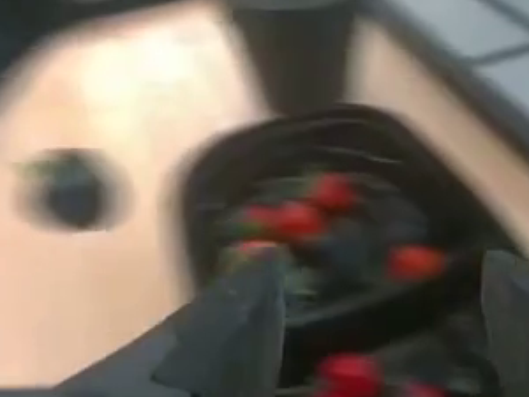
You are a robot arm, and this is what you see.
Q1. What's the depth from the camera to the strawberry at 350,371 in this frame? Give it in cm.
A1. Approx. 26.2 cm.

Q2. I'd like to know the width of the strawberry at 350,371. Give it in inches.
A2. Approx. 1.1 in.

